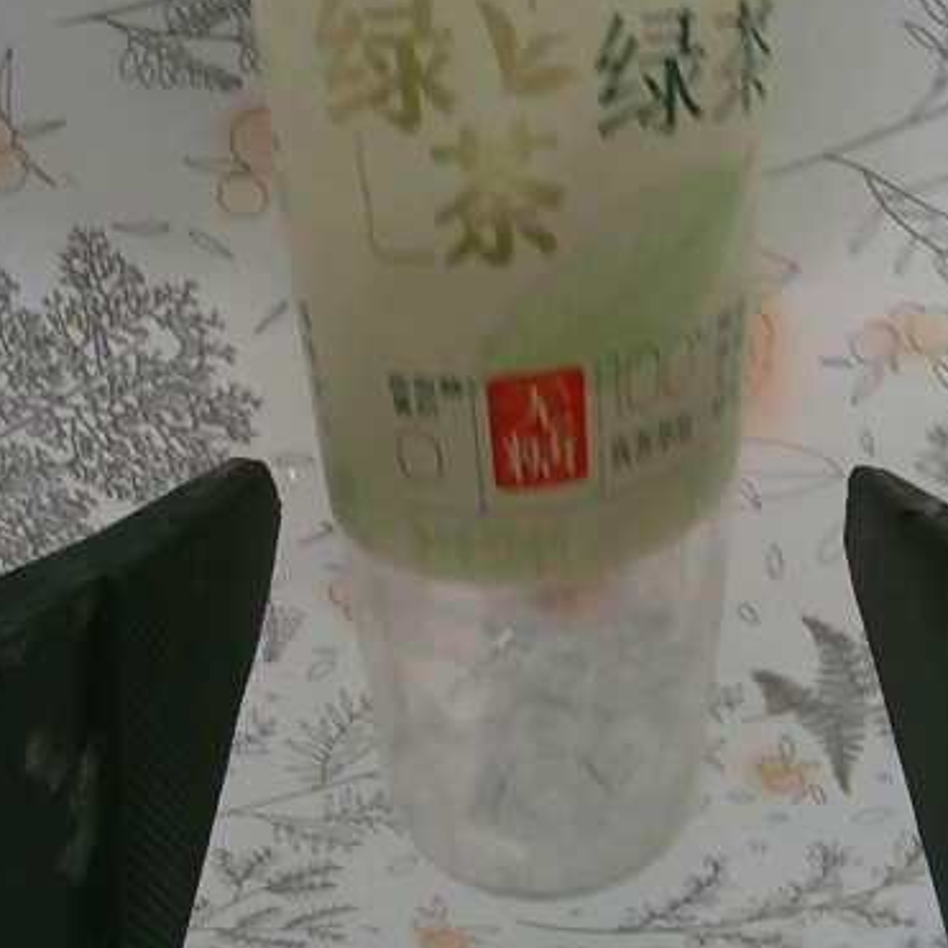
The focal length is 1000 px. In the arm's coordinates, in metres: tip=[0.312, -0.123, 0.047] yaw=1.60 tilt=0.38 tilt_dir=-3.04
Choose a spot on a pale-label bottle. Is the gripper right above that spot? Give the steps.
Pale-label bottle: at (507, 126)
Spot straight below the gripper: (555, 483)
Error right in the image ≈ -0.003 m
Error up in the image ≈ 0.059 m
Image right, in the arm's axes = (cos(yaw), sin(yaw)) = (cos(1.60), sin(1.60)) = (-0.029, 1.000)
Image up, in the arm's axes = (-sin(yaw), cos(yaw)) = (-1.000, -0.029)
Move = error right · image right + error up · image up = -0.003 · (-0.029, 1.000) + 0.059 · (-1.000, -0.029) = (-0.059, -0.005) m
New position = tip + move = (0.312, -0.123) + (-0.059, -0.005) = (0.253, -0.128) m
Distance to move = √((-0.059)² + (-0.005)²) = 0.059 m
Lined up (within 0.02 m)? 0.059 ≥ 0.02, so no
